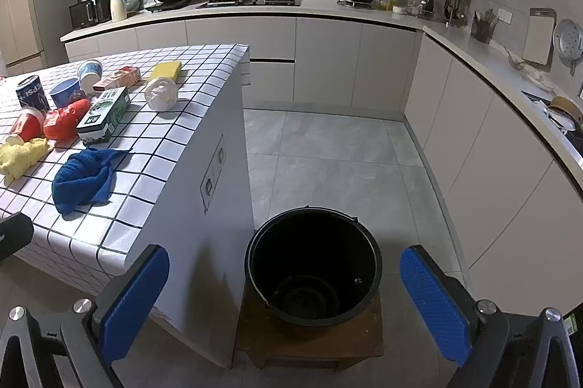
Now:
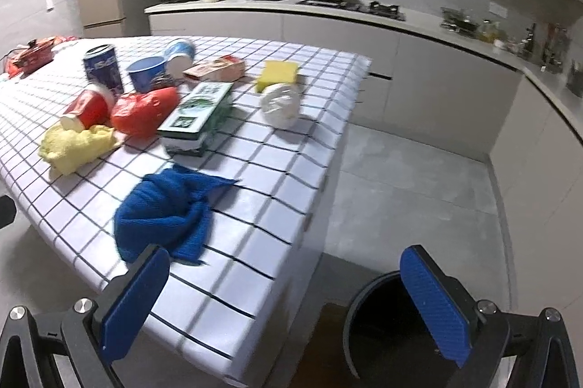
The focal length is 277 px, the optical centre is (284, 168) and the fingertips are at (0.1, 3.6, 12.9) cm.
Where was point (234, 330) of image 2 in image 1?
[127, 237]
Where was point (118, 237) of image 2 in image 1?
[55, 199]
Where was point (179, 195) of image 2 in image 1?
[92, 163]
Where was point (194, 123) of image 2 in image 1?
[99, 118]
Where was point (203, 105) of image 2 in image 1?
[105, 105]
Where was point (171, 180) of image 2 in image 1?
[86, 155]
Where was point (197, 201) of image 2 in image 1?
[104, 166]
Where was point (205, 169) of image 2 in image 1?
[110, 147]
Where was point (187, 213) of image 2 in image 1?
[98, 174]
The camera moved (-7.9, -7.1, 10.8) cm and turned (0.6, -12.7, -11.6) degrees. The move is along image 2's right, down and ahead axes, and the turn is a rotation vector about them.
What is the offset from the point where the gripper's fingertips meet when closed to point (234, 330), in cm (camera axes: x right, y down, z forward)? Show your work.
Match in image 1: (127, 237)
Lens distortion: too large to triangulate
Depth ~ 17.3 cm
Right of the camera ~ -3.6 cm
Down from the camera ~ 11.8 cm
From the fingertips = (right, down, depth) - fingertips = (-3.6, 11.8, 17.3) - (0.1, 3.6, 12.9) = (-3.7, 8.2, 4.4) cm
Would the fingertips close on that exact spot? no
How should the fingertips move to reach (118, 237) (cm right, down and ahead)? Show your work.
Match in image 1: (55, 199)
Lens distortion: too large to triangulate
Depth ~ 19.8 cm
Right of the camera ~ -14.0 cm
Down from the camera ~ 5.8 cm
From the fingertips = (right, down, depth) - fingertips = (-14.0, 5.8, 19.8) - (0.1, 3.6, 12.9) = (-14.1, 2.2, 6.9) cm
Would the fingertips close on that exact spot? no
